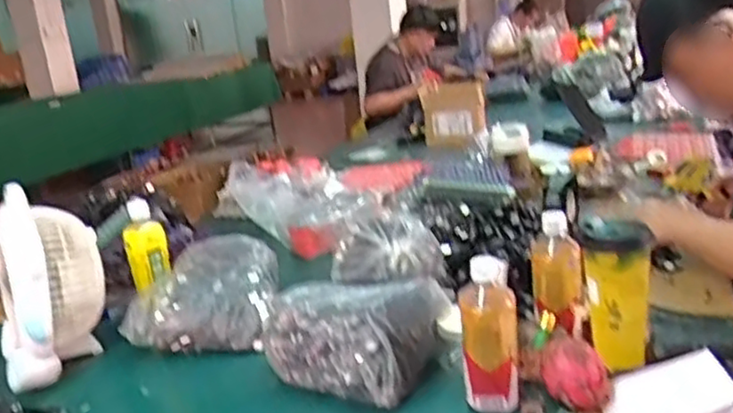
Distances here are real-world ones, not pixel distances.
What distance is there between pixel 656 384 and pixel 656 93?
69.79 inches

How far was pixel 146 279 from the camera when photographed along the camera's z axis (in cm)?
116.9

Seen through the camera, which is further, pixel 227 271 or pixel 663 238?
pixel 663 238

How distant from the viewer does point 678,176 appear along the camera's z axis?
52.81 inches

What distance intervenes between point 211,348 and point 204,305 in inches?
2.58

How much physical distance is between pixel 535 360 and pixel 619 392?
114 mm

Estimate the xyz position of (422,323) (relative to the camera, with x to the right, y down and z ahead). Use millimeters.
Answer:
(73, 154, 926)

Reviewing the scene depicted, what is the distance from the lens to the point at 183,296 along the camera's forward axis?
3.584ft

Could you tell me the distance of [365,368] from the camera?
86.6 centimetres

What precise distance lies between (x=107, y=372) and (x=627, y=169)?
1.342 m

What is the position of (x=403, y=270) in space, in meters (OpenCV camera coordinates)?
(0.053, 0.090, 1.002)

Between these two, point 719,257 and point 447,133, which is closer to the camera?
point 719,257

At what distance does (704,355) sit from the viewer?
2.622 ft

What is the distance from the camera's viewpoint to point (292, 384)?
3.096ft

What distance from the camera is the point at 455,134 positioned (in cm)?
231.2

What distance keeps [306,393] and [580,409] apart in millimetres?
351

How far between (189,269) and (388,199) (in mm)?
587

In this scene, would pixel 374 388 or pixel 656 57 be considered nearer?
pixel 374 388

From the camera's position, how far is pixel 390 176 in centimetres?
180.2

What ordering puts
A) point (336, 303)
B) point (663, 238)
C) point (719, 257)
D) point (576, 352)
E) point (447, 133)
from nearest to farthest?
point (576, 352), point (336, 303), point (719, 257), point (663, 238), point (447, 133)

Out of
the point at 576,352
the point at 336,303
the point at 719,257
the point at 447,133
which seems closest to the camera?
the point at 576,352

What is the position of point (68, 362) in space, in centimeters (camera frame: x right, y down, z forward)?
(-46.0, 24.1, 108.9)

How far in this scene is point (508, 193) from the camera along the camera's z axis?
1444 mm
